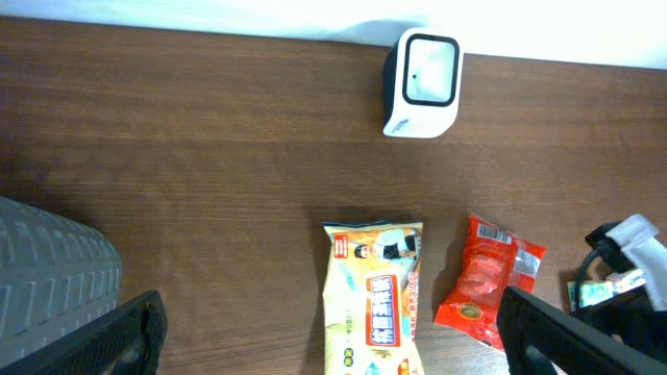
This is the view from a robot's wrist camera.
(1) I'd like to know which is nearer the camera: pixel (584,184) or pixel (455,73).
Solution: pixel (455,73)
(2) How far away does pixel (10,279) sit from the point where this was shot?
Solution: roughly 167 mm
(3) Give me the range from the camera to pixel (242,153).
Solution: roughly 439 mm
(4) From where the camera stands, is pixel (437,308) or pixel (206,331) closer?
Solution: pixel (206,331)
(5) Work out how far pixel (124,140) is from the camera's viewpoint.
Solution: roughly 413 mm
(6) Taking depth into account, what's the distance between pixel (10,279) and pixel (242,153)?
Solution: roughly 290 mm
